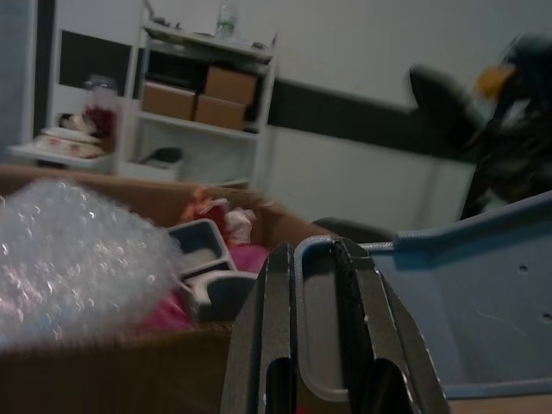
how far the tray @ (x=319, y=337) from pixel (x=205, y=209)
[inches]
13.3 in
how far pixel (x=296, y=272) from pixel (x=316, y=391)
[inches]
1.2 in
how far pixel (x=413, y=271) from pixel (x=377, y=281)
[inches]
2.4 in
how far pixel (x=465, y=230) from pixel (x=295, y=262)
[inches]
2.7 in
